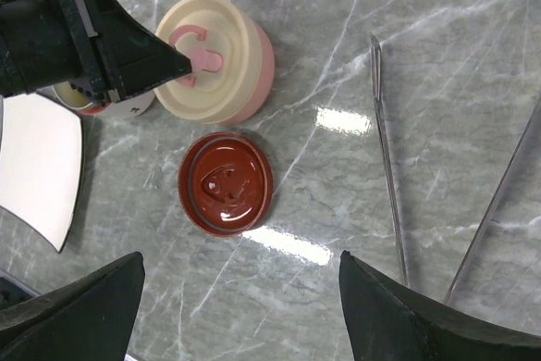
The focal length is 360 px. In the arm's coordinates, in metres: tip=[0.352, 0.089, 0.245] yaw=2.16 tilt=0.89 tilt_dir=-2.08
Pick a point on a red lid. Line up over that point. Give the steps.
Red lid: at (225, 174)
Where the gripper would land: (366, 212)
Error right in the picture ≈ -0.155 m
Error up in the picture ≈ 0.036 m
Picture right, in the arm's axes = (cos(yaw), sin(yaw)) = (cos(2.16), sin(2.16)) = (-0.556, 0.831)
Picture up, in the arm's axes = (-sin(yaw), cos(yaw)) = (-0.831, -0.556)
Move = error right · picture right + error up · picture up = -0.155 · (-0.556, 0.831) + 0.036 · (-0.831, -0.556) = (0.056, -0.149) m
Target = tip + move = (0.352, 0.089) + (0.056, -0.149) = (0.408, -0.060) m
Distance to move = √(0.056² + (-0.149)²) = 0.159 m
Lined up before the move (within 0.02 m)? 0.159 ≥ 0.02, so no
